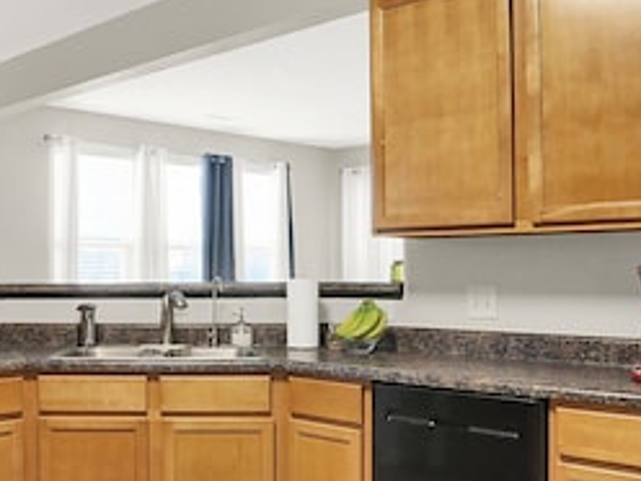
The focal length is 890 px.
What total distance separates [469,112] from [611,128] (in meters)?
0.46

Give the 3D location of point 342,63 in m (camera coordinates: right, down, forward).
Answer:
(0.13, -1.25, 6.53)

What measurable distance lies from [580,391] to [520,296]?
84 cm

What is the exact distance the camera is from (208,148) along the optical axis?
9.21 m

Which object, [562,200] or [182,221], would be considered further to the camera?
[182,221]

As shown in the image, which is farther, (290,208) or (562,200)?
(290,208)

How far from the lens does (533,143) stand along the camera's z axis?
9.25 feet

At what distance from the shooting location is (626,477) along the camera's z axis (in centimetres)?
234

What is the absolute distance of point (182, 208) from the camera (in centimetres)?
902

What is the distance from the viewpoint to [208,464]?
10.3 ft

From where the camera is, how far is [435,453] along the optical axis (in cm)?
268

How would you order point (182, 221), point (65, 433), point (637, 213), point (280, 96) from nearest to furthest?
point (637, 213) < point (65, 433) < point (280, 96) < point (182, 221)

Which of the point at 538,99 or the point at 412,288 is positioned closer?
the point at 538,99

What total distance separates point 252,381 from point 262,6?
1.76 metres

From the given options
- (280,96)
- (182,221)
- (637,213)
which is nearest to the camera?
(637,213)

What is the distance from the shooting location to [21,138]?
7.39 metres

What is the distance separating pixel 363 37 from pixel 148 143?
340cm

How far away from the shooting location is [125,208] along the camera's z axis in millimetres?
8406

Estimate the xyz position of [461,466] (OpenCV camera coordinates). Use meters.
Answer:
(0.40, 0.66, 2.63)

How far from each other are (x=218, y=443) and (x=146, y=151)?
5.78 metres

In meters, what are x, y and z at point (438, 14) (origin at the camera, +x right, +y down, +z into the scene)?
(0.37, -0.73, 3.05)

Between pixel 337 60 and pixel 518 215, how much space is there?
381 centimetres

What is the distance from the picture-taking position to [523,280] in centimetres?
321
